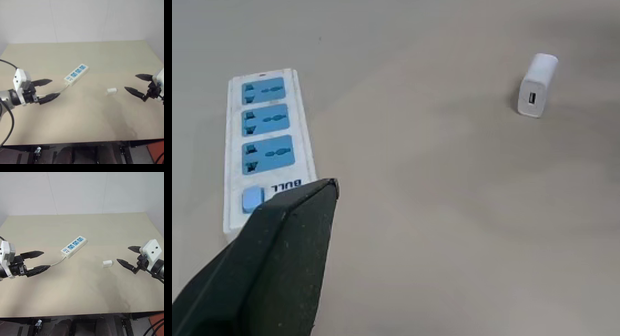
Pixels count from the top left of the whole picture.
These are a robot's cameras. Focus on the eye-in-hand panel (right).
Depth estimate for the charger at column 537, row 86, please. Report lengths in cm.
33.5 cm

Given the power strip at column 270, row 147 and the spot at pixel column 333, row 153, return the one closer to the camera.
the power strip at column 270, row 147

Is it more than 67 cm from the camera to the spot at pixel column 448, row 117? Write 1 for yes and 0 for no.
0

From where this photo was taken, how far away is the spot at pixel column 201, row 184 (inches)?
12.6 in

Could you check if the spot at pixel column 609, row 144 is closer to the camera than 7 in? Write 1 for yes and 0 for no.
0

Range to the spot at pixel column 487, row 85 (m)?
0.388 m

